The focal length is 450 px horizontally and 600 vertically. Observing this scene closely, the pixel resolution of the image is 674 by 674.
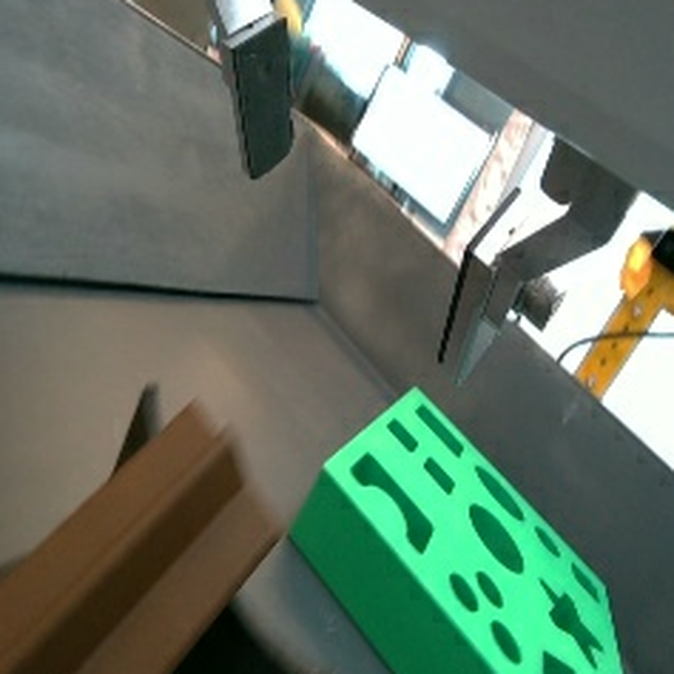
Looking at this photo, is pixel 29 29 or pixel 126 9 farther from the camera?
pixel 126 9

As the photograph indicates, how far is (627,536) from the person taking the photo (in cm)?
47.6

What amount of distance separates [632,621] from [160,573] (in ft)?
1.690

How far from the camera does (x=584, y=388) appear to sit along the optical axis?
1.679 feet

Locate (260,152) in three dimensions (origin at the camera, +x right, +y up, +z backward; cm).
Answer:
(-2.7, 4.8, -15.3)

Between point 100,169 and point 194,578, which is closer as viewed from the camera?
point 194,578

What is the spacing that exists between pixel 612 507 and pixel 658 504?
0.137ft

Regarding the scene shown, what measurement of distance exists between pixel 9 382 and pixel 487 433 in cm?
47.5

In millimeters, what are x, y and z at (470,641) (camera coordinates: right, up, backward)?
(77, -131, -256)

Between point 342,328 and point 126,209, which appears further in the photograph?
point 342,328

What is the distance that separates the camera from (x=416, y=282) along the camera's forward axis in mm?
592

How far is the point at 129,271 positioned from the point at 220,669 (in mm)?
283

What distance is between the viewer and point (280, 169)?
0.597 metres

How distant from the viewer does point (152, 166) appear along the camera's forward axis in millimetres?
413

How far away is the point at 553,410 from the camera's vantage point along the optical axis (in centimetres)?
51.8

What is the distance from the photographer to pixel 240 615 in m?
0.171

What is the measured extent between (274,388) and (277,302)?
157 mm

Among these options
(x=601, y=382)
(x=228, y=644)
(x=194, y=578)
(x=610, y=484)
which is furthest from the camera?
(x=601, y=382)

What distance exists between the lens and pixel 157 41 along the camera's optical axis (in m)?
0.436

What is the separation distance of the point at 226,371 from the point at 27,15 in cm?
25.5

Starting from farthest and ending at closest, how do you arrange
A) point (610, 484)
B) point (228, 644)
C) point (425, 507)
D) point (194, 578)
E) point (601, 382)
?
point (601, 382) → point (610, 484) → point (425, 507) → point (228, 644) → point (194, 578)

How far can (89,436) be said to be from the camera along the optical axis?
10.26 inches

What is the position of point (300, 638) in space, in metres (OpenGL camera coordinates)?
(-0.021, -0.130, -0.255)
